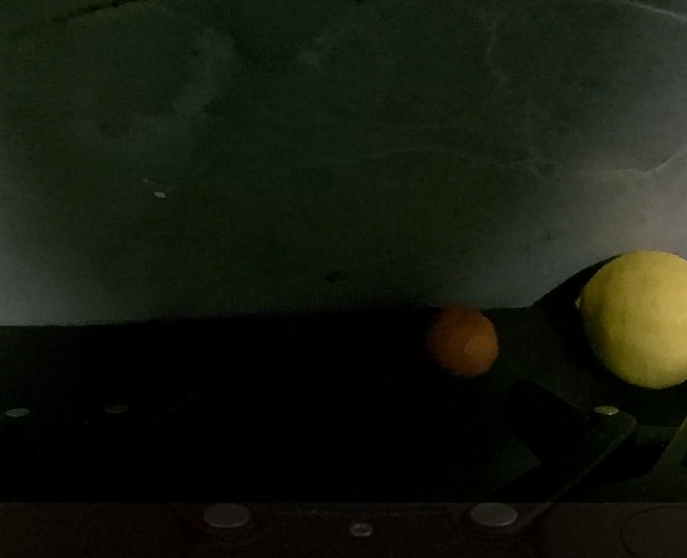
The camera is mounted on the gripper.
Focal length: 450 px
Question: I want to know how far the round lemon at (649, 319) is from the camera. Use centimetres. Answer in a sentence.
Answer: The round lemon at (649, 319) lies at roughly 13.4 centimetres from the camera.

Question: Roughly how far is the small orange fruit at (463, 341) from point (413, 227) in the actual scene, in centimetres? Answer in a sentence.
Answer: The vector from the small orange fruit at (463, 341) to point (413, 227) has a length of 4.4 centimetres.

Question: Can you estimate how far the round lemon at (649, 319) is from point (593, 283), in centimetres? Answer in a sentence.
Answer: From point (593, 283) to the round lemon at (649, 319) it is 2.8 centimetres.

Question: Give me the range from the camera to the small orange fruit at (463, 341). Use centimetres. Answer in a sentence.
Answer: Relative to the camera, the small orange fruit at (463, 341) sits at a depth of 15.6 centimetres.

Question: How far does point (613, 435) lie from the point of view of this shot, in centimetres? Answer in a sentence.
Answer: From the lens, point (613, 435) is about 8.2 centimetres away.

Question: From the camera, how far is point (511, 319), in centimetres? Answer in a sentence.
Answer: The estimated depth of point (511, 319) from the camera is 18.4 centimetres.

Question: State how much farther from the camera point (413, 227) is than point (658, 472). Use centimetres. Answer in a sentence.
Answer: The difference in camera distance, point (413, 227) minus point (658, 472), is 9.4 centimetres.

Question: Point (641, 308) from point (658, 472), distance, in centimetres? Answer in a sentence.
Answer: distance from point (641, 308) to point (658, 472) is roughly 9.1 centimetres

